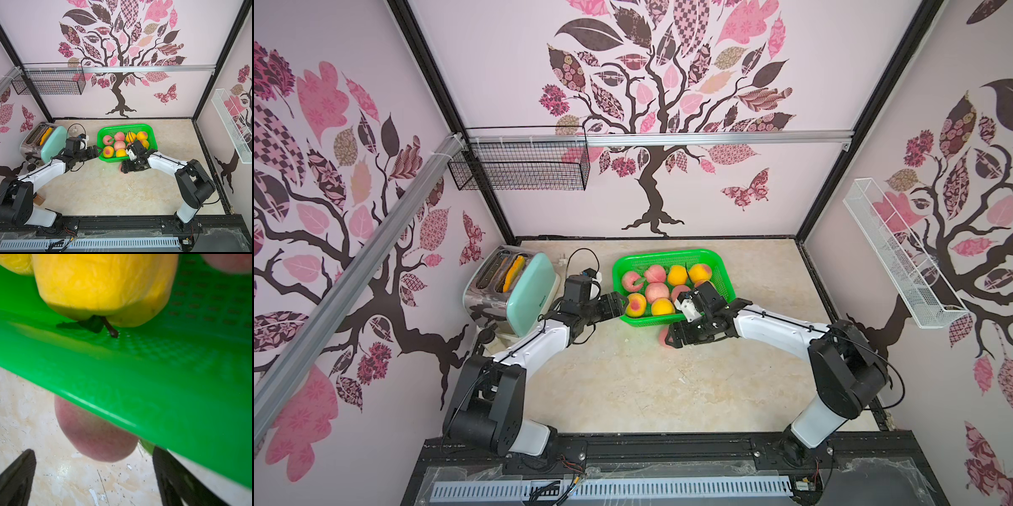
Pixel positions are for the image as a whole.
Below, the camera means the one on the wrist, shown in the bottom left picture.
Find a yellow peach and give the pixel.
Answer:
(104, 282)

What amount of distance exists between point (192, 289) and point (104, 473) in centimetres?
18.1

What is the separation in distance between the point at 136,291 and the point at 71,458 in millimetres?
180

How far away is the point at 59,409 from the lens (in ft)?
0.273

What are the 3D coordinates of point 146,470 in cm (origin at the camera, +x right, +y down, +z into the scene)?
(1.8, 8.2, 14.8)

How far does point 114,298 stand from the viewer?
6.0 centimetres

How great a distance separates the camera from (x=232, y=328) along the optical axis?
0.117 meters

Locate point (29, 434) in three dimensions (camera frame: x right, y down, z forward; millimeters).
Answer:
(-138, 74, 180)

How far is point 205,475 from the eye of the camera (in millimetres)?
138

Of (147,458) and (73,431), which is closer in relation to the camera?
(73,431)

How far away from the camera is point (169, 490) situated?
9.0 cm

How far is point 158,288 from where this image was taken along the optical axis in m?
0.073

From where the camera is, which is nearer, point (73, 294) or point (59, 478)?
point (73, 294)

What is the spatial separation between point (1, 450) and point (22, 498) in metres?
0.205

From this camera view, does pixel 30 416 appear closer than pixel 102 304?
No

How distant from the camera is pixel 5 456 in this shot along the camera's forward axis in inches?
7.85

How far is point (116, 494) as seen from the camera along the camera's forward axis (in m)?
0.160

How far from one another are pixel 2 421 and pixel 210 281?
295mm
